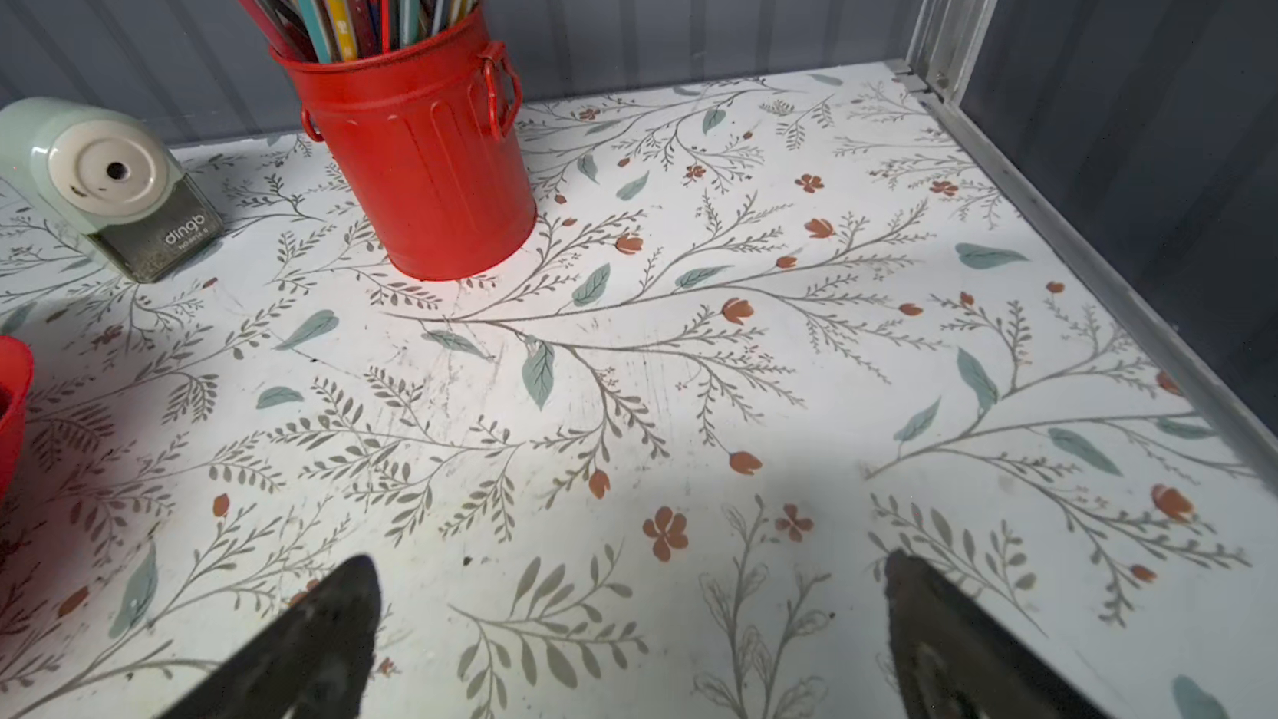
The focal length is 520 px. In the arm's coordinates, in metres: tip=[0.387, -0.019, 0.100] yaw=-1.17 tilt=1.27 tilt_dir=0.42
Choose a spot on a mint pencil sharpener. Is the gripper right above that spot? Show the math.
Mint pencil sharpener: at (77, 156)
Going straight down, the gripper lands at: (649, 696)
Gap right in the picture ≈ -0.276 m
Gap up in the picture ≈ 0.199 m
Picture right, in the arm's axes = (cos(yaw), sin(yaw)) = (cos(-1.17), sin(-1.17)) = (0.390, -0.921)
Picture up, in the arm's axes = (-sin(yaw), cos(yaw)) = (0.921, 0.390)
Move = gap right × picture right + gap up × picture up = -0.276 × (0.390, -0.921) + 0.199 × (0.921, 0.390) = (0.076, 0.332) m
New position = tip + move = (0.387, -0.019) + (0.076, 0.332) = (0.463, 0.313) m
Length of the move = √(0.076² + 0.332²) = 0.341 m
Lined up (within 0.02 m)? 0.341 ≥ 0.02, so no
